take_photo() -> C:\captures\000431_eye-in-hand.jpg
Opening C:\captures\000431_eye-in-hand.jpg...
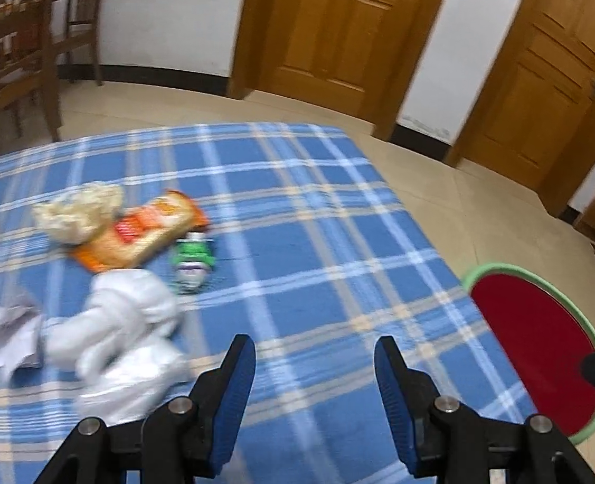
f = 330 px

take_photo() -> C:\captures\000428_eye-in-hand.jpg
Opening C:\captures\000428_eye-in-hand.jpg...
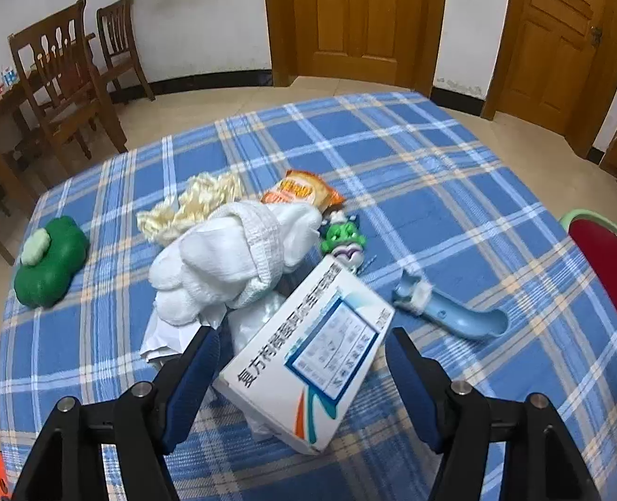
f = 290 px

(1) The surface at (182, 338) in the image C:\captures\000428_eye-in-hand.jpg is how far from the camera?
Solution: approximately 0.4 feet
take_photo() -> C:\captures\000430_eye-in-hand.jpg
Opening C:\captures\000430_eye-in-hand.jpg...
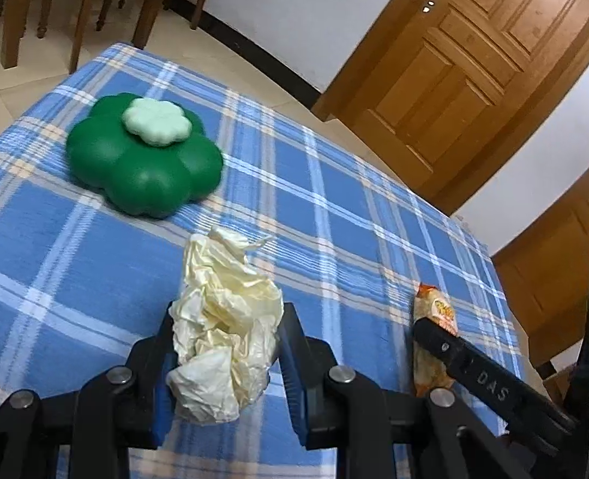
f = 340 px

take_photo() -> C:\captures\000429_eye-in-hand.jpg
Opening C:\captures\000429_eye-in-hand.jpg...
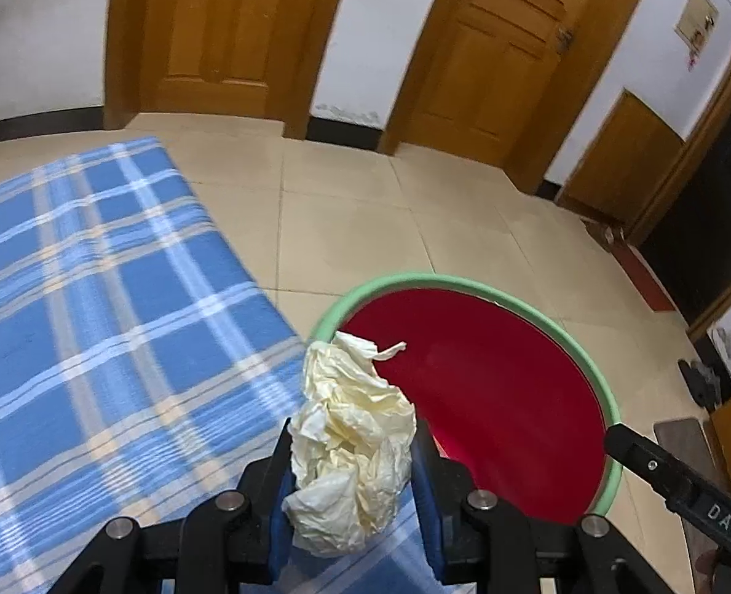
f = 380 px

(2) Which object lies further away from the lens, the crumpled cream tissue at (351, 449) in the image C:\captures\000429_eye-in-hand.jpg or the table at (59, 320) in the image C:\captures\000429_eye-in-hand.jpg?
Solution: the table
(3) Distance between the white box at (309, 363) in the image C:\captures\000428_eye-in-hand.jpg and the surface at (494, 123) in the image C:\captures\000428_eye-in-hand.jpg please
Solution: approximately 6.4 feet
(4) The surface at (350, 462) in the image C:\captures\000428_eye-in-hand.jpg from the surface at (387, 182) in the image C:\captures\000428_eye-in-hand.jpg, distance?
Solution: approximately 0.7 feet
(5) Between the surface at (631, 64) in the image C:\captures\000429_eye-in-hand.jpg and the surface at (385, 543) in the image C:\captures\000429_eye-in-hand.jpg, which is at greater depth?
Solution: the surface at (631, 64) in the image C:\captures\000429_eye-in-hand.jpg
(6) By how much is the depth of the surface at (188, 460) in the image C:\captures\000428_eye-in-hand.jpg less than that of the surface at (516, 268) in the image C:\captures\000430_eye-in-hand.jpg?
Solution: 5.7 feet
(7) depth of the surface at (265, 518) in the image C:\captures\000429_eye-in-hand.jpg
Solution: approximately 0.2 feet
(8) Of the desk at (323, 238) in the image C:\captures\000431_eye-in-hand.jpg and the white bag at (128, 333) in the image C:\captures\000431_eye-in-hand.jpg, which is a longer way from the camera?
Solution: the desk
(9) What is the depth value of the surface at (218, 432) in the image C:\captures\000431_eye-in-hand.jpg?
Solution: approximately 0.2 feet
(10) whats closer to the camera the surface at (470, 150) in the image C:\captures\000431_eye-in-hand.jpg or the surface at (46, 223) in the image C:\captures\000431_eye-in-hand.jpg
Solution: the surface at (46, 223) in the image C:\captures\000431_eye-in-hand.jpg
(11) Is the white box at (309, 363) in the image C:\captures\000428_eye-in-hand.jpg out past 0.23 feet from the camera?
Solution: yes
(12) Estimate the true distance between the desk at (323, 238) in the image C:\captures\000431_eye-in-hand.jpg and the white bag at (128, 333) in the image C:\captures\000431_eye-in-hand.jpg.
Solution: approximately 0.6 feet
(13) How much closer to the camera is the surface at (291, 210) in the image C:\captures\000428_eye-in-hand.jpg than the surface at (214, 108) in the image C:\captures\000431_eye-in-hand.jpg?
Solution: 5.0 feet
